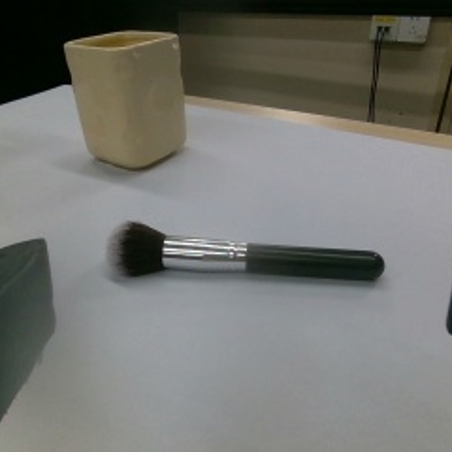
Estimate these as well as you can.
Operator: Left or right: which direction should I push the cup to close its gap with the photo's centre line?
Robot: right
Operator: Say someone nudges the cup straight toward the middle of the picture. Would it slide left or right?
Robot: right
